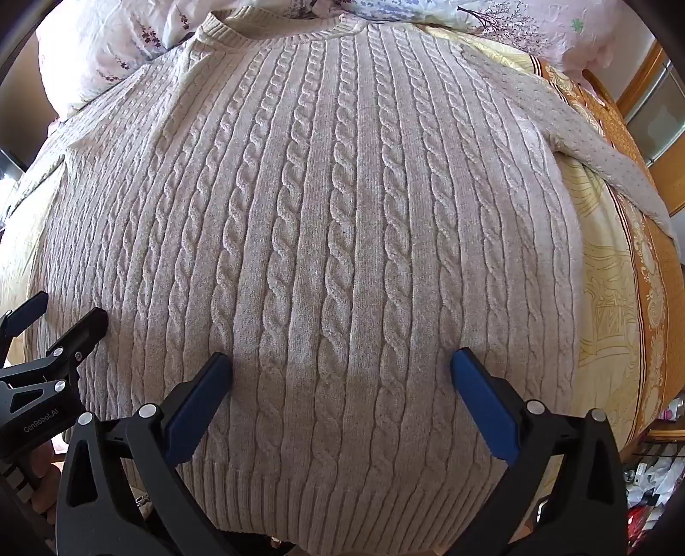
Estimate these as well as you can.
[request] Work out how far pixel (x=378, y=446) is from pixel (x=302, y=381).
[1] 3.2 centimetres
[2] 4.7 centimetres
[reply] 2
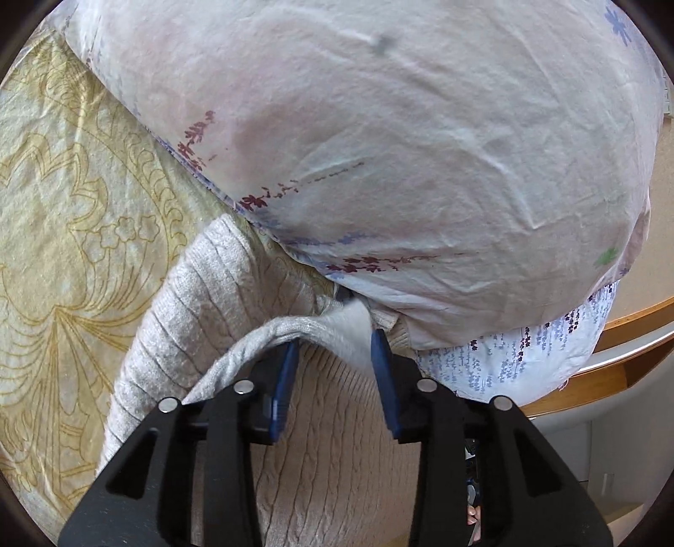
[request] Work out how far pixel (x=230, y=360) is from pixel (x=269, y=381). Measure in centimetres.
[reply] 2.1 centimetres
